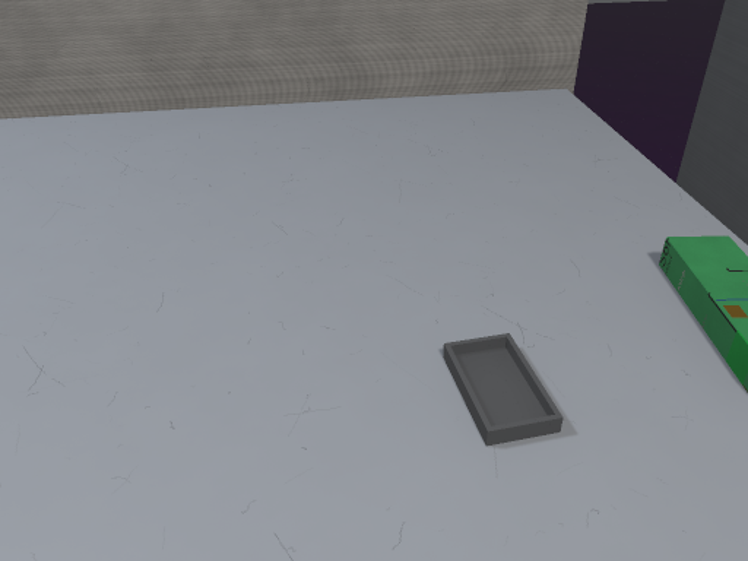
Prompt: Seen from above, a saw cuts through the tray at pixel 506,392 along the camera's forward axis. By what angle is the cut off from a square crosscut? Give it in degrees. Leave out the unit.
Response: 77

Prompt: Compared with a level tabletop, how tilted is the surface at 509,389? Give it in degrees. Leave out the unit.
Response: 0

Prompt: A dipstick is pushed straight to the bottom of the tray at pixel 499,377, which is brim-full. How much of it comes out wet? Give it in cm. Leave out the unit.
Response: 0.9

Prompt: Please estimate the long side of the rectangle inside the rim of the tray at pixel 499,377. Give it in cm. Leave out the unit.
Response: 8.0

